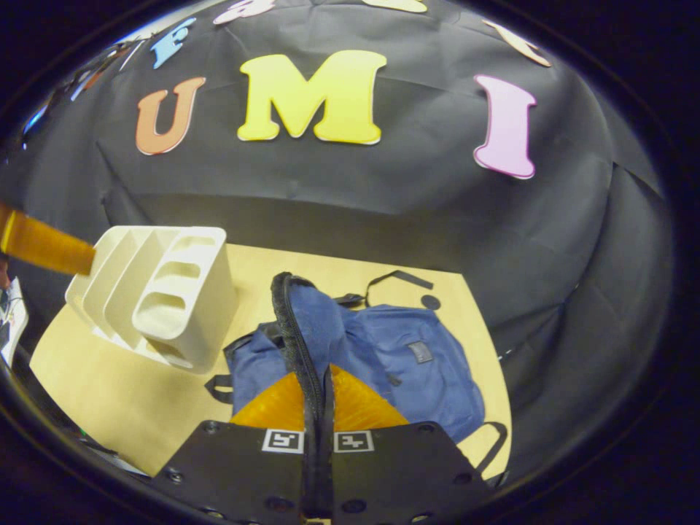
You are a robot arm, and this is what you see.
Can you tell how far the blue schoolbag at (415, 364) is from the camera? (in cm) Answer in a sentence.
Relative to the camera, the blue schoolbag at (415, 364) sits at a depth of 33.7 centimeters.
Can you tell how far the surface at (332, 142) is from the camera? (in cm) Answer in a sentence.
Relative to the camera, the surface at (332, 142) sits at a depth of 49.8 centimeters.
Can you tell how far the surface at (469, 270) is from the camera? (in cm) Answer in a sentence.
Relative to the camera, the surface at (469, 270) sits at a depth of 65.2 centimeters.
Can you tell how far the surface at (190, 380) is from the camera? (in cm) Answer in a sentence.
Relative to the camera, the surface at (190, 380) sits at a depth of 31.1 centimeters.
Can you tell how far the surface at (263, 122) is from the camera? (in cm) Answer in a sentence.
Relative to the camera, the surface at (263, 122) sits at a depth of 47.8 centimeters.
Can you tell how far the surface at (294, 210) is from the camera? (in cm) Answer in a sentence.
Relative to the camera, the surface at (294, 210) sits at a depth of 61.1 centimeters.
